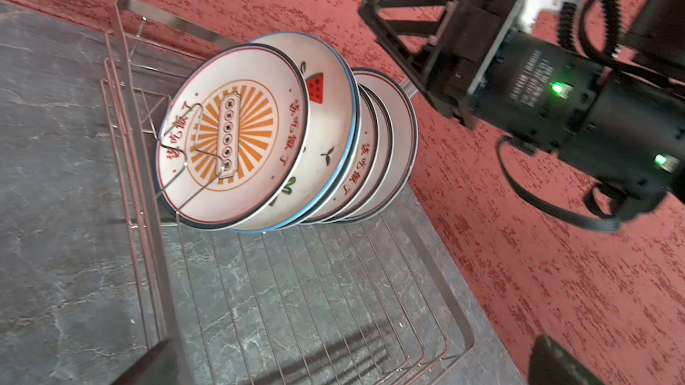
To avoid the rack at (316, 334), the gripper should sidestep right.
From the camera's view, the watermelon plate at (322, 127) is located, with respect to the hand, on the left.
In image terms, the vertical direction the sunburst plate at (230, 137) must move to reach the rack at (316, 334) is down.
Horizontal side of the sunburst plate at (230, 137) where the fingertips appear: right
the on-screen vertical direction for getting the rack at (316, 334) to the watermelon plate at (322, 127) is up
